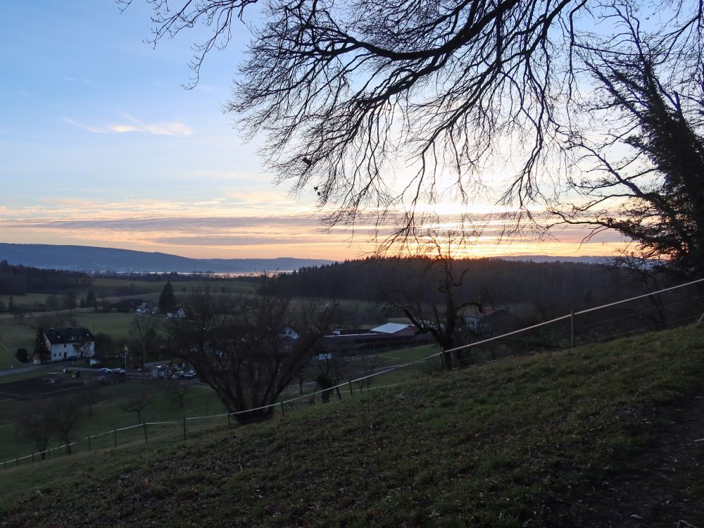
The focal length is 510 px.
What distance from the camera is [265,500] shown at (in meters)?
5.17

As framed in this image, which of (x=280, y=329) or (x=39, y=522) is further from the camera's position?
(x=280, y=329)

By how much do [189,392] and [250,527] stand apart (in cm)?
3817

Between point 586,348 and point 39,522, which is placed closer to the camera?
point 39,522

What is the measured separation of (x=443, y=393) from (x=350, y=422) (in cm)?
177

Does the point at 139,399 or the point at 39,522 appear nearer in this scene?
the point at 39,522

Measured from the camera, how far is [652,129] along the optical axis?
39.6 feet

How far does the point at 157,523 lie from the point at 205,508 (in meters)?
0.48

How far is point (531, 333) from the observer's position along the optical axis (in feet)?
68.4

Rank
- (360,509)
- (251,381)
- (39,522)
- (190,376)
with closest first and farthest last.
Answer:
(360,509) < (39,522) < (251,381) < (190,376)

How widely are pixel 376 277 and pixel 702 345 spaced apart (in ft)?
15.9

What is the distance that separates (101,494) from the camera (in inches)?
271

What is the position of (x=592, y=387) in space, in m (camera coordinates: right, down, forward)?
(3.00, 1.54, 6.41)

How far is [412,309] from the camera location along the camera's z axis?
65.2 ft

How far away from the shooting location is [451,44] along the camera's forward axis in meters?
4.91

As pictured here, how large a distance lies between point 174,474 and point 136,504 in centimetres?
82

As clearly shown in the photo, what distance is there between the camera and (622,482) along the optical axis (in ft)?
13.0

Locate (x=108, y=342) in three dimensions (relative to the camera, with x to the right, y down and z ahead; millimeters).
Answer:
(-26572, 8575, 56031)

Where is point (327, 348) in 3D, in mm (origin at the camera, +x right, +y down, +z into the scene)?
(-1430, 4853, 29344)

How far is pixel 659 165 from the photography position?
1261 cm

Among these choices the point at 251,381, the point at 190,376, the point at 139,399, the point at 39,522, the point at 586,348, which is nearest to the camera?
the point at 39,522

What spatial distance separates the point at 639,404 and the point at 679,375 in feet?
3.83

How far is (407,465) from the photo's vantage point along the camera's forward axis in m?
5.10
